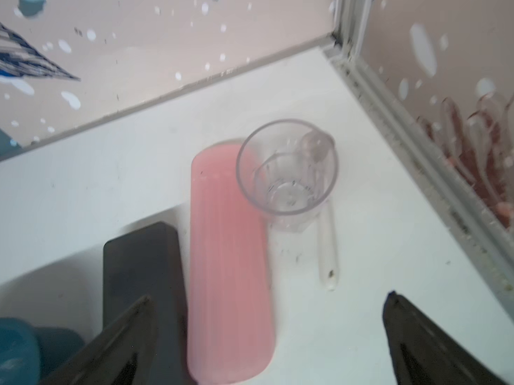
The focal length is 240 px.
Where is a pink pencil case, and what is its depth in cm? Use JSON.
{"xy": [230, 318], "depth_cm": 22.5}
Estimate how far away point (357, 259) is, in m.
0.237
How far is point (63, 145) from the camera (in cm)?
34.3
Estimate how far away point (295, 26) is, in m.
0.417
